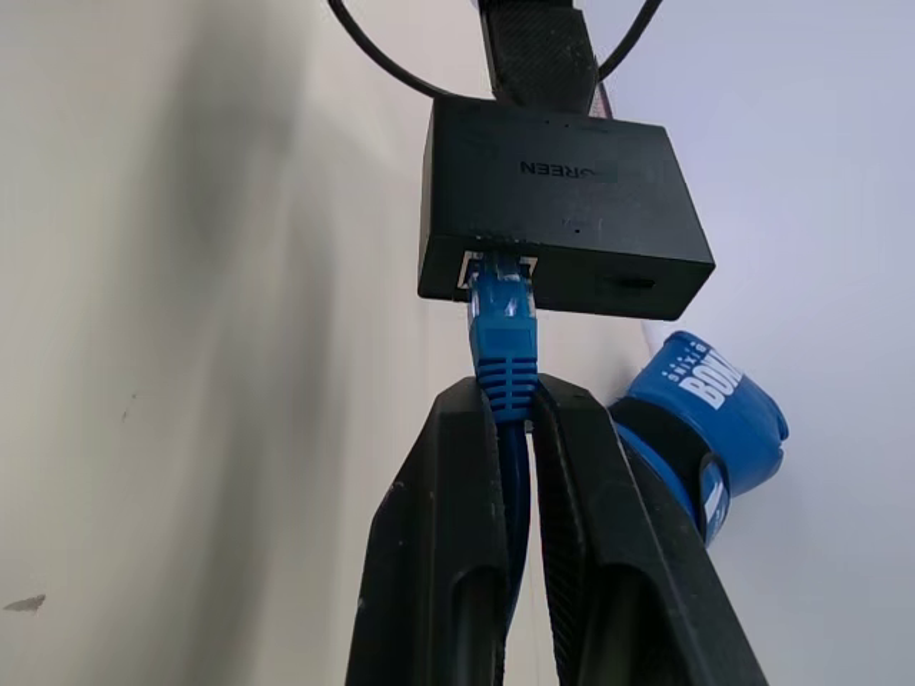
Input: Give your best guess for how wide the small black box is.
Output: Around 0.055 m
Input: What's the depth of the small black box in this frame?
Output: Around 0.111 m
